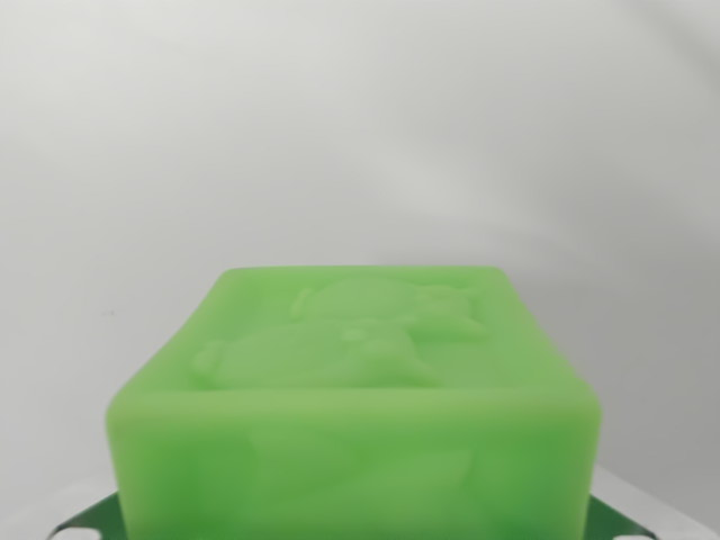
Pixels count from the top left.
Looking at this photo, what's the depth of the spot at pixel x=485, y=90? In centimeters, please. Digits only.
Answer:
15.6
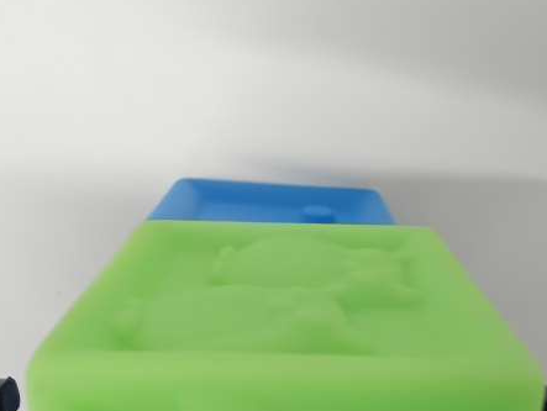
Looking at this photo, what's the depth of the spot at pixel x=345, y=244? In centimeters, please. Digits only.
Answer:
10.4
